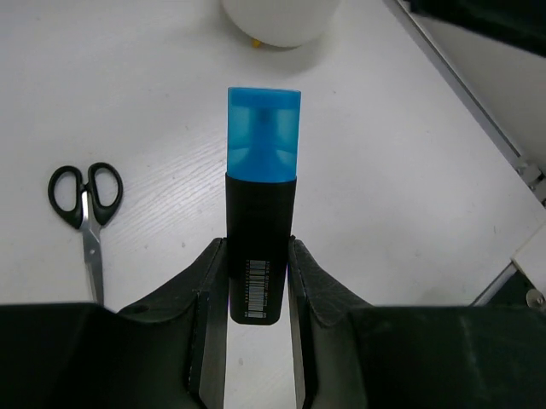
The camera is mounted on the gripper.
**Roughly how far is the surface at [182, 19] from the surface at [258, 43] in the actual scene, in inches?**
Roughly 3.8in in a straight line.

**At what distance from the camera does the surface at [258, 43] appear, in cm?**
Estimated at 41.1cm.

